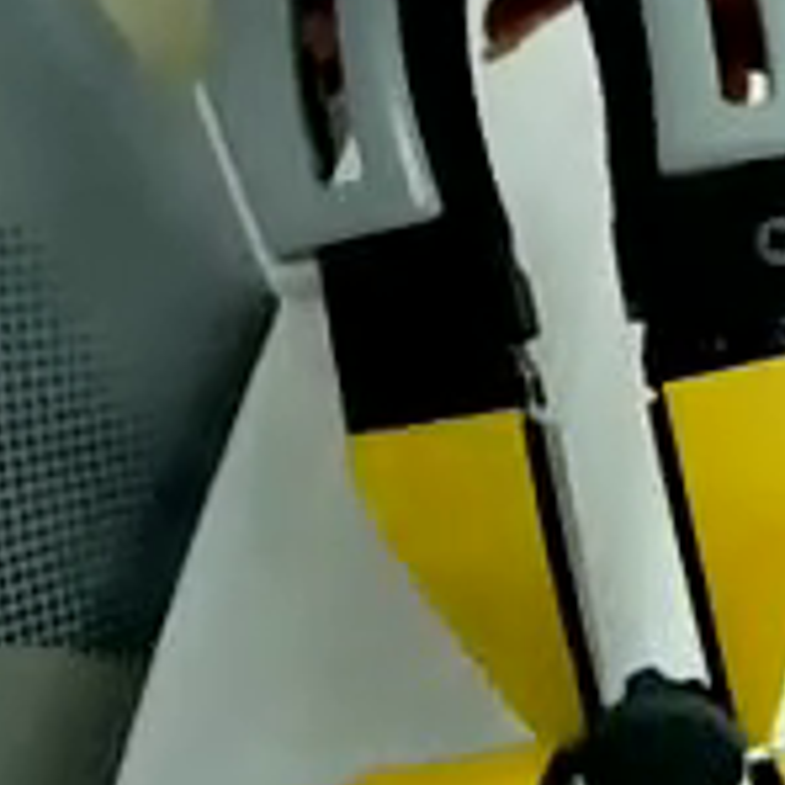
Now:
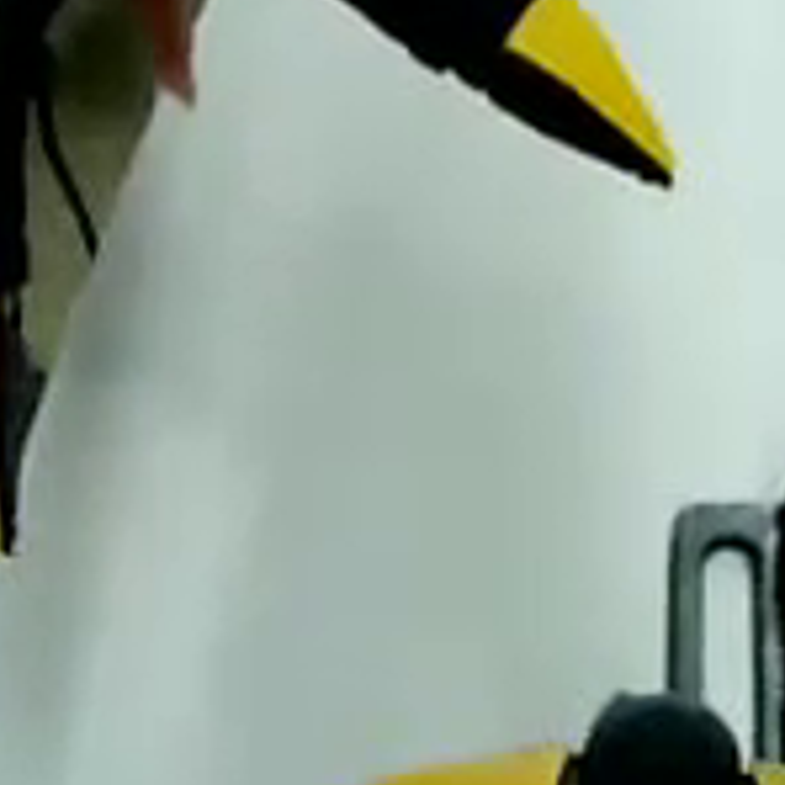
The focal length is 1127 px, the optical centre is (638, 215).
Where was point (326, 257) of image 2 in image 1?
hidden
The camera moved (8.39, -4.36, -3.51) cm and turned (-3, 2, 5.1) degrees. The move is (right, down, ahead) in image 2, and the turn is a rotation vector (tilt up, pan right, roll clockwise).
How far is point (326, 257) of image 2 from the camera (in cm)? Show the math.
Same point in image 1: hidden, so can't triangulate
Estimated depth ≈ 33.1 cm
